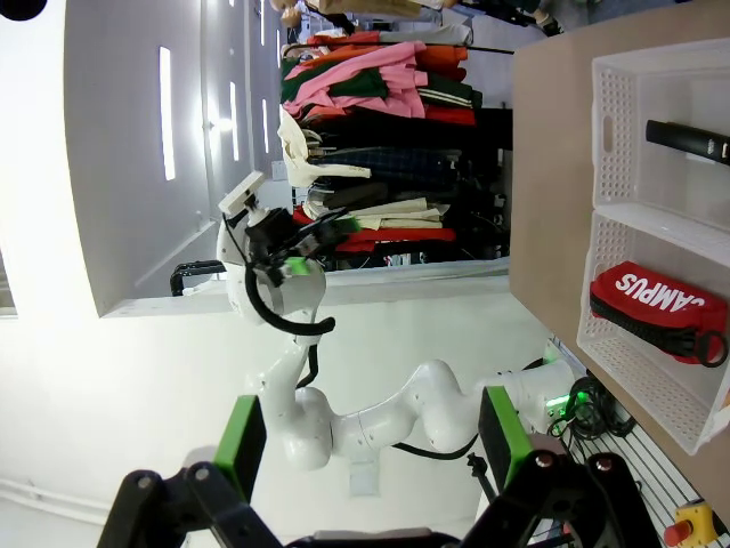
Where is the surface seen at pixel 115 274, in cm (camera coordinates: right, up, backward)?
(-132.8, 3.0, -192.0)

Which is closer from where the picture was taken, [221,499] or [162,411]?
[221,499]

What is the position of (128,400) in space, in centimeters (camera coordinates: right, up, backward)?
(-123.1, -62.0, -183.6)

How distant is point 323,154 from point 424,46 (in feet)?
2.159

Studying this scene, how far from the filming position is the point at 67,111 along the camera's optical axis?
4.596 feet

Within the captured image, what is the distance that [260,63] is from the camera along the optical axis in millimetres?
5393

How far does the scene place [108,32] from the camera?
1649mm

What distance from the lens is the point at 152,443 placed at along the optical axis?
1925 millimetres

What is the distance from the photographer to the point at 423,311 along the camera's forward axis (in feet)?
6.356

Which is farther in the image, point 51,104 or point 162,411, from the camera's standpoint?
point 162,411

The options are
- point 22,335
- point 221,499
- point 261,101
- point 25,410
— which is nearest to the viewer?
point 221,499

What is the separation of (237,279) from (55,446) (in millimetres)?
2433

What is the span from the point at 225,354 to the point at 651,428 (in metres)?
1.684

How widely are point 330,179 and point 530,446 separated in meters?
1.901

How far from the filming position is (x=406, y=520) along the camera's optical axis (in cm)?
211.2

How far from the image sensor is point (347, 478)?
6.414 ft

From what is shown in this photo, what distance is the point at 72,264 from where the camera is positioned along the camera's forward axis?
1.594 m

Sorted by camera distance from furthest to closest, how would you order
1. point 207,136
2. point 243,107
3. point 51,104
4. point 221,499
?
point 243,107 > point 207,136 > point 51,104 > point 221,499

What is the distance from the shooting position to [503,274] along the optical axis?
227.7cm

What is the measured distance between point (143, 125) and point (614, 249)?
8.718 ft

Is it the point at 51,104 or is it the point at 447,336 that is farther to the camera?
the point at 447,336

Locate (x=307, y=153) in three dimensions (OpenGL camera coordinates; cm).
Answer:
(-25.9, 56.0, -176.2)

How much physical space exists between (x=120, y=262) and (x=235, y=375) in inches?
36.56
